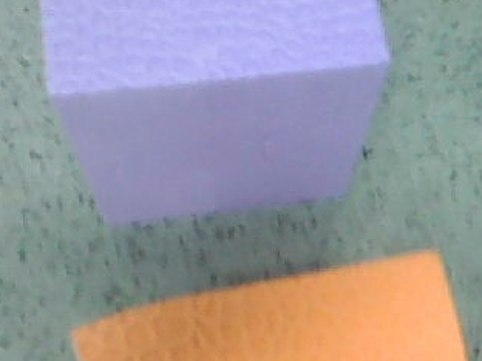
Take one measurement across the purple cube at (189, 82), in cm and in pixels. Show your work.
Actual span: about 6.0 cm
Opposite edges: (47, 82), (383, 82)
Span in pixels = 383 - 47 = 336 px
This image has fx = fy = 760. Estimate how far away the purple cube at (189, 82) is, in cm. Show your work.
Depth = focal length * actual span / span in pixels = 760 * 6.0 / 336 = 13.6 cm
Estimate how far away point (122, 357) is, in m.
0.110
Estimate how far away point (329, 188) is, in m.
0.185
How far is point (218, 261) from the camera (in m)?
0.184
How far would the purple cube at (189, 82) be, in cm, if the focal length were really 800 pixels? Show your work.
Depth = focal length * actual span / span in pixels = 800 * 6.0 / 336 = 14.3 cm
